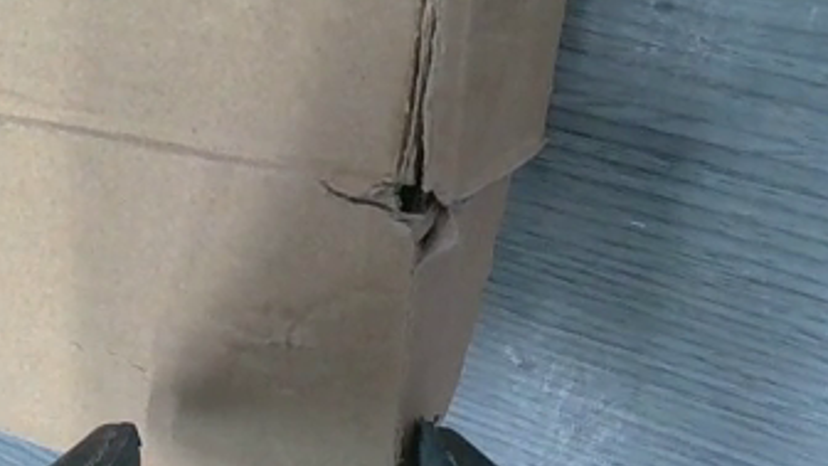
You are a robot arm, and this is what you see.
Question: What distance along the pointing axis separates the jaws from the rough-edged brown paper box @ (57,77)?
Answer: Still 0.035 meters.

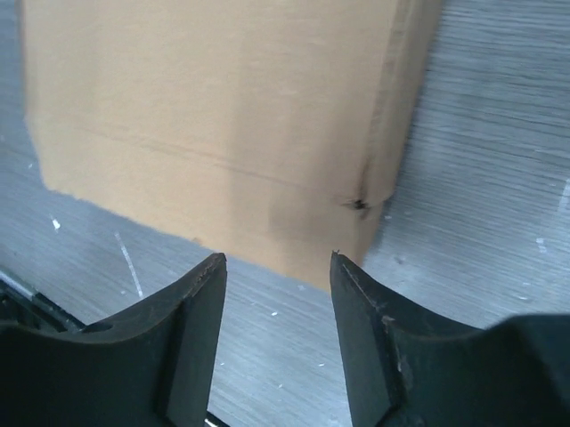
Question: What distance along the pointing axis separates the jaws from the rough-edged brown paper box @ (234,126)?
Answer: Still 0.066 meters.

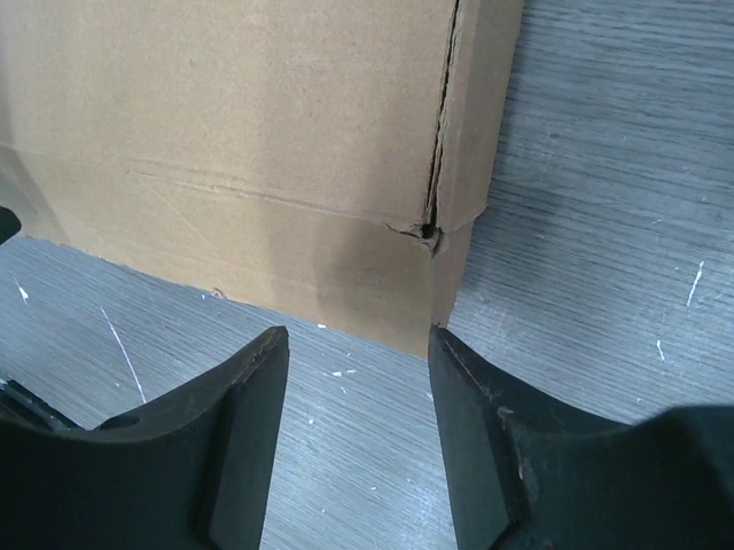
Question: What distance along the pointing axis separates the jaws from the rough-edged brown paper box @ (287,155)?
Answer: Still 0.034 meters.

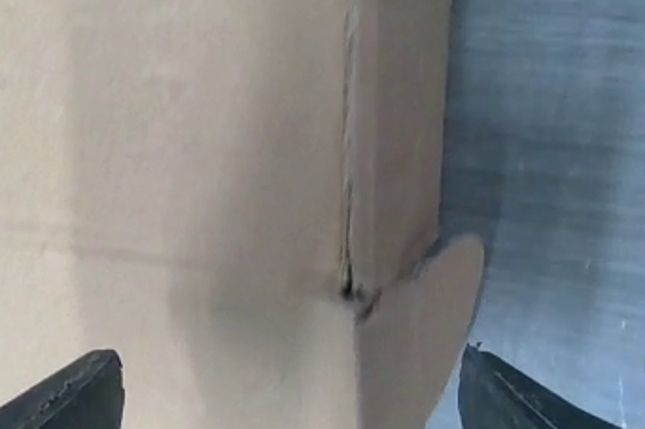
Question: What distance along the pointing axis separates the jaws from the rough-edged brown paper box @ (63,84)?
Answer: Still 0.056 meters.

